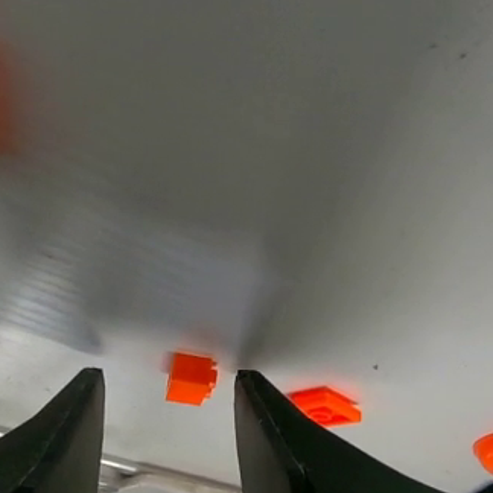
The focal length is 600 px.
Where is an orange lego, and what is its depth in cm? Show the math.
Location: (194, 376)
Edges: (168, 377), (216, 381)
Apparent size = √((216 - 168)² + (381 - 377)²) = 48 px
Actual size ≈ 1.2 cm
Depth = focal length × actual size / apparent size = 600 × 1.2 / 48 = 15.0 cm
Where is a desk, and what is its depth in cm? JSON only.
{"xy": [291, 104], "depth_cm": 7.4}
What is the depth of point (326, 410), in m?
0.158
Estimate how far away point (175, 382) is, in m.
0.149
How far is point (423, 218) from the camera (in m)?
0.089
